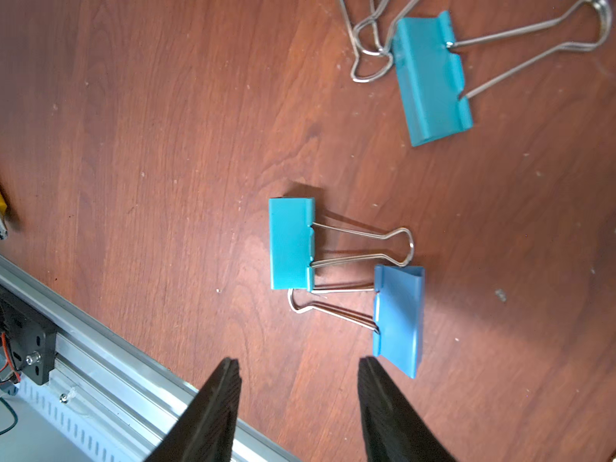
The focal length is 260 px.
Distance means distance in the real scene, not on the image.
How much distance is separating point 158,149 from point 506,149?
0.702ft

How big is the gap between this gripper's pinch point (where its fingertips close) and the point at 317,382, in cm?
9.1

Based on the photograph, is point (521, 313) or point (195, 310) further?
point (195, 310)

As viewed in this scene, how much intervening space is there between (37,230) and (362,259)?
303mm

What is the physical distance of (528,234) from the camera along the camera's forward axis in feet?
0.421

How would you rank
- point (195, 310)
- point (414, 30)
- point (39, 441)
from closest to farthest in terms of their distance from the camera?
1. point (414, 30)
2. point (195, 310)
3. point (39, 441)

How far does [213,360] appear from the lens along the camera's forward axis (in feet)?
0.654

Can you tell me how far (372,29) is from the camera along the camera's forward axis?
0.438 ft

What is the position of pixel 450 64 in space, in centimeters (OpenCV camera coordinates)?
(6.6, -7.2, 12.0)

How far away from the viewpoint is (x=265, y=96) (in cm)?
15.6

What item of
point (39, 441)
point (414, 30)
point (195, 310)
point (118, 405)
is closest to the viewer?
point (414, 30)

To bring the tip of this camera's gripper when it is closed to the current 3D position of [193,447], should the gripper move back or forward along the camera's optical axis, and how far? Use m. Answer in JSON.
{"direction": "back", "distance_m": 0.041}

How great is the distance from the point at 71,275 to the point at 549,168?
0.357m

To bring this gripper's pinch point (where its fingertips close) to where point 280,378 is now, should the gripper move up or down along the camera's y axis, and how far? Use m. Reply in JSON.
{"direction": "down", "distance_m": 0.047}

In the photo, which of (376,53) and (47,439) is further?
(47,439)

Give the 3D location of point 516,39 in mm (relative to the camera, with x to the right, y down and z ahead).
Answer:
(94, -80, 118)

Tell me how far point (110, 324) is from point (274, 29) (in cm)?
25.9

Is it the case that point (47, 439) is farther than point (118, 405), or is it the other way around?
point (47, 439)

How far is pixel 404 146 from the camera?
0.452ft

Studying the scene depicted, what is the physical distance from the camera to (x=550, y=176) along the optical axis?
122 millimetres

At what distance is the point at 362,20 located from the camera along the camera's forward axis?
132 millimetres

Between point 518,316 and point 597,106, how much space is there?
9.4 cm

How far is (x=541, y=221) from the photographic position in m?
0.126

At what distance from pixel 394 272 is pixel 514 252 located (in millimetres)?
58

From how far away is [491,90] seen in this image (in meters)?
0.124

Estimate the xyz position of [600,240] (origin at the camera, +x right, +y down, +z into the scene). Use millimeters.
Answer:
(132, 4, 121)

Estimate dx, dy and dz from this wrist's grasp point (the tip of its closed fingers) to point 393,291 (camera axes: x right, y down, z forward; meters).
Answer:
(0.047, -0.019, 0.044)
